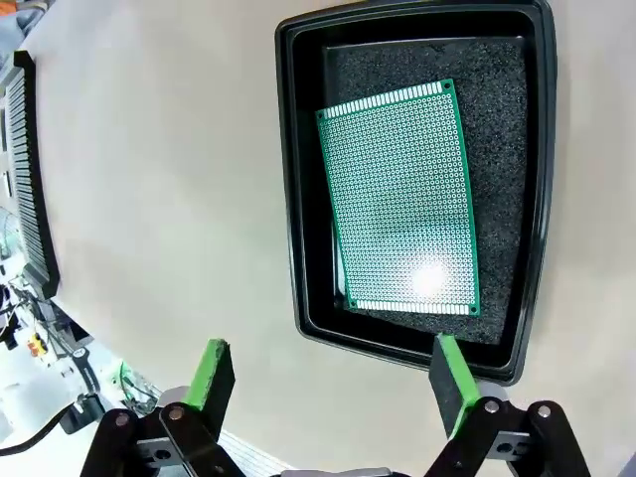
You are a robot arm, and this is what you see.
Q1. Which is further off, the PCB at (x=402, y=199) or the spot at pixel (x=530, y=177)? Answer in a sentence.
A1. Of the PCB at (x=402, y=199) and the spot at pixel (x=530, y=177), the more remote from the camera is the PCB at (x=402, y=199).

